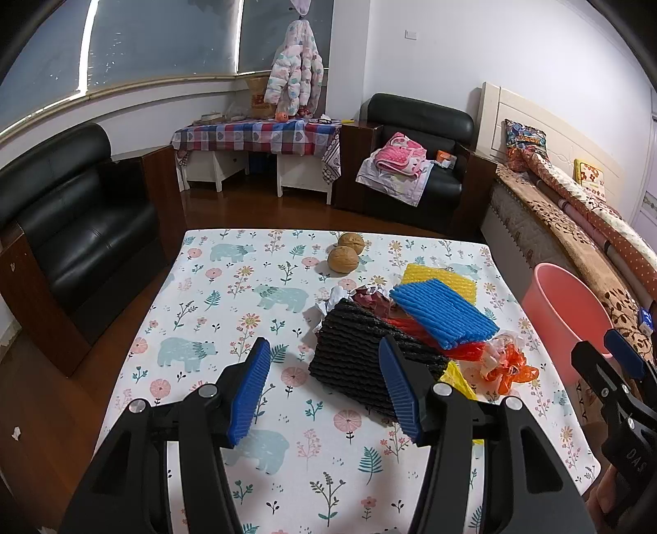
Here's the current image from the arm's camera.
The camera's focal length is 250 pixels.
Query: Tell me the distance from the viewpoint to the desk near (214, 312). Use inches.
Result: 10.4 in
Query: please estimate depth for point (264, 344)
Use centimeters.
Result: 11.4 cm
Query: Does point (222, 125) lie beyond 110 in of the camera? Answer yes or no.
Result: no
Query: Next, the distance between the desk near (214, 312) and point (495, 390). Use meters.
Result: 0.320 m
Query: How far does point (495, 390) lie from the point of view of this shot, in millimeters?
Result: 205 mm
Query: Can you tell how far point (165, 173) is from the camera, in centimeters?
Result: 82.9 cm
